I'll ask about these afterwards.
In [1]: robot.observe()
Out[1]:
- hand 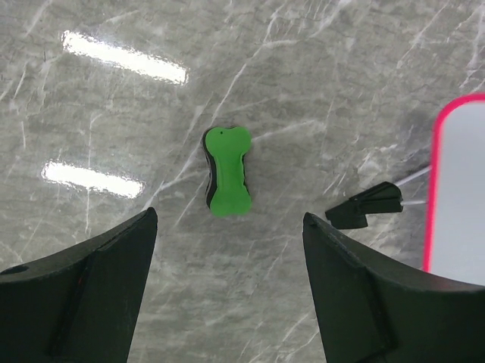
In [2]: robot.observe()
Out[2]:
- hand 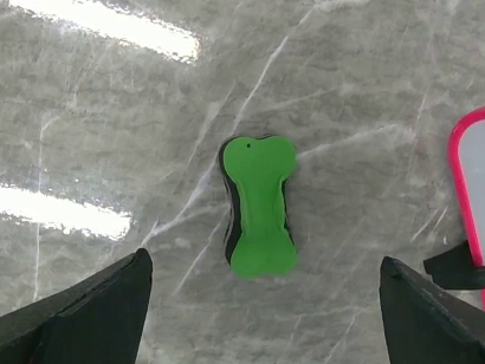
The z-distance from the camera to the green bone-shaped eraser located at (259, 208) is 23.5 cm.
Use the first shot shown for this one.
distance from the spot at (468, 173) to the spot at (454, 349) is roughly 20.8 cm
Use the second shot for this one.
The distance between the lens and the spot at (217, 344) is 26.9 cm.
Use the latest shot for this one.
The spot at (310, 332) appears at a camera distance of 27.4 cm.
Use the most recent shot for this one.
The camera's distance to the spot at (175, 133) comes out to 24.6 cm.
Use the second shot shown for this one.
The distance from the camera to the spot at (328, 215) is 26.2 cm.
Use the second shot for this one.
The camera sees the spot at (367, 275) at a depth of 27.2 cm.
